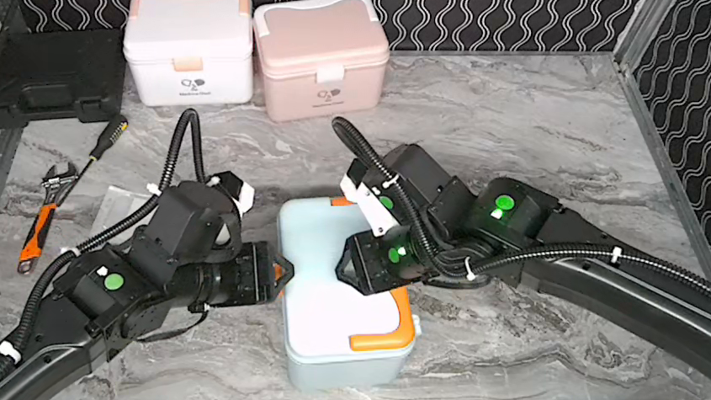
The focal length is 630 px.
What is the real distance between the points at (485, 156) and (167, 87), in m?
0.565
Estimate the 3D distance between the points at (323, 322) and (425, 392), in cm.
21.3
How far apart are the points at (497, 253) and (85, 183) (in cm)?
74.0
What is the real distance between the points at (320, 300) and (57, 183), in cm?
51.4
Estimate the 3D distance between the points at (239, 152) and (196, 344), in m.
0.334
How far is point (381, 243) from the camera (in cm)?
67.1
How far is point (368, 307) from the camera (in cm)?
75.5
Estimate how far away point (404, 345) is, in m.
0.737
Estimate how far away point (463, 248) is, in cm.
53.5
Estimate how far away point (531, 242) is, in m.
0.509
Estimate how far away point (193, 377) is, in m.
0.855
